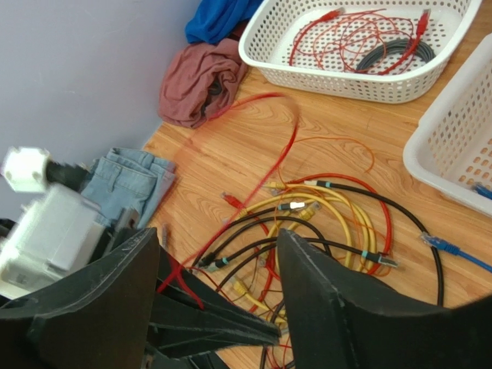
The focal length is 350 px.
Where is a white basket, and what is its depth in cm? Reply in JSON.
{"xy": [282, 17], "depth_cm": 70.5}
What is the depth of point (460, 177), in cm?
45.3
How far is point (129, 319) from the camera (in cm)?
10.2
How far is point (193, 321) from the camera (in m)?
0.21
